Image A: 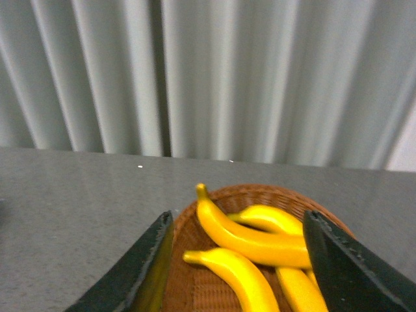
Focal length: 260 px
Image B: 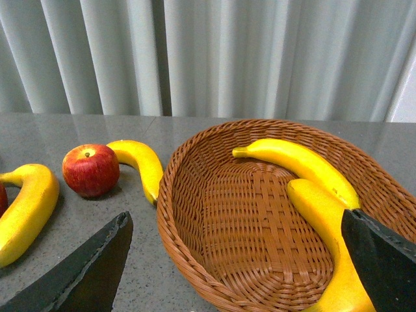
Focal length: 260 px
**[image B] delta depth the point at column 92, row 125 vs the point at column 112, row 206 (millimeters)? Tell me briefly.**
by 236 millimeters

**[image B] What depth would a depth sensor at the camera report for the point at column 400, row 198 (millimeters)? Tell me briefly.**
Its depth is about 260 millimeters.

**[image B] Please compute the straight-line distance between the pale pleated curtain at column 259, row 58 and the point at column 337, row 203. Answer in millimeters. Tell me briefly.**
Approximately 427 millimeters.

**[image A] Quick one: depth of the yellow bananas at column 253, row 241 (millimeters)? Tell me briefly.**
Roughly 345 millimeters.

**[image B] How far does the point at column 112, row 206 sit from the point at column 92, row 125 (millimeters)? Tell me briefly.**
~303 millimeters

